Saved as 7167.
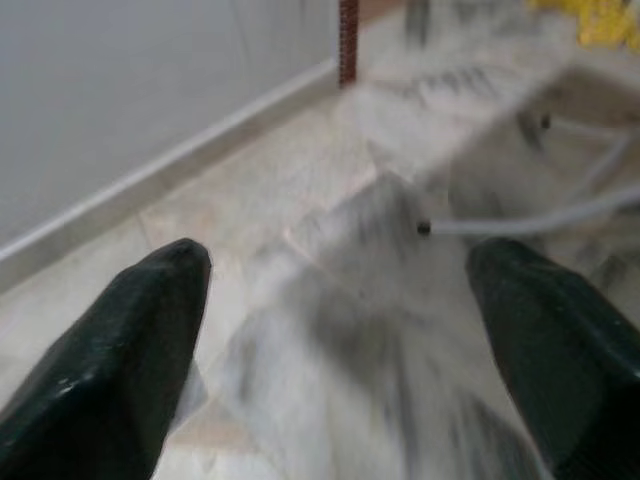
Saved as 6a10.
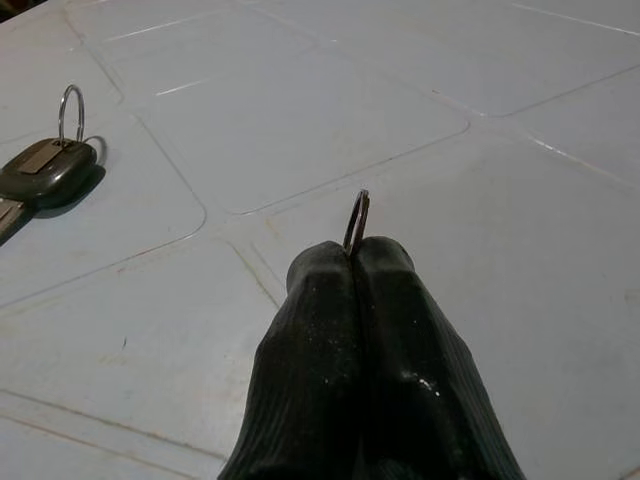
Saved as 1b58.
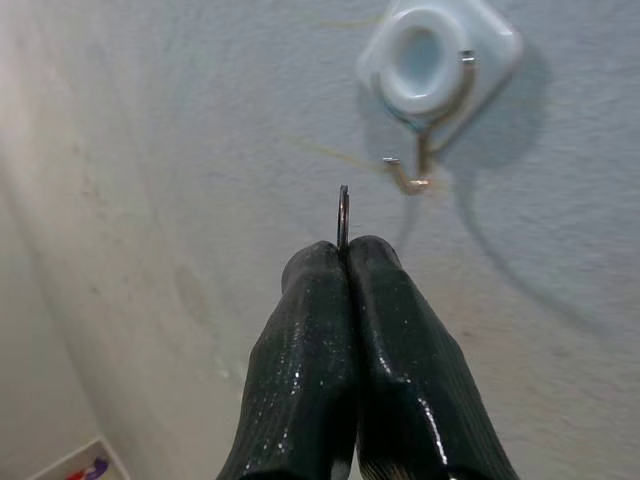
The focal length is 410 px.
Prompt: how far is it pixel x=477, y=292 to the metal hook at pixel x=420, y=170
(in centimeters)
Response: Approximately 4.8 centimetres

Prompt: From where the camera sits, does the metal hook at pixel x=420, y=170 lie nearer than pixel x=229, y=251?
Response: Yes

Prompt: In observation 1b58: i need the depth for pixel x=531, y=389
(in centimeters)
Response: Approximately 14.3 centimetres

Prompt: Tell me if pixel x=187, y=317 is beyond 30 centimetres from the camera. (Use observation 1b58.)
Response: Yes

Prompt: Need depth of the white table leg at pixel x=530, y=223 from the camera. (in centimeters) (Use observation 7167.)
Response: Approximately 76.7 centimetres

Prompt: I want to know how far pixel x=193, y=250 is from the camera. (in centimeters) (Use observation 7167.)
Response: Approximately 9.4 centimetres

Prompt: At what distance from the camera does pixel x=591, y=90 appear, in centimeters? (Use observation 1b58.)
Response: Approximately 10.3 centimetres

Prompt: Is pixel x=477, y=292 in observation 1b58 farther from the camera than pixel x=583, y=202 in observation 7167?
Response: No

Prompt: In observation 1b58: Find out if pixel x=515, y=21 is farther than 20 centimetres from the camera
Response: No

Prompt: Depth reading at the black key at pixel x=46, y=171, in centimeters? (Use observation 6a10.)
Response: Approximately 15.2 centimetres

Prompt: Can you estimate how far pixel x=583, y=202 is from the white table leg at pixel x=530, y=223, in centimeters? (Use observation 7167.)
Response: Approximately 25.8 centimetres

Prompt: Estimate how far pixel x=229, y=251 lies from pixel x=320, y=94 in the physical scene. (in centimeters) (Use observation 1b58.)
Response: Approximately 13.6 centimetres

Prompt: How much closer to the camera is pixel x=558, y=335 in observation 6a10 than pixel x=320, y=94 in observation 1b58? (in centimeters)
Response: 6.7 centimetres

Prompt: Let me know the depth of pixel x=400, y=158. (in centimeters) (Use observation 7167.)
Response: Approximately 103.4 centimetres

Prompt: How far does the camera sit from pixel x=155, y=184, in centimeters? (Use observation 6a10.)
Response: Approximately 16.1 centimetres

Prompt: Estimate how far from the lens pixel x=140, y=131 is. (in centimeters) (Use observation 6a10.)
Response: Approximately 19.1 centimetres

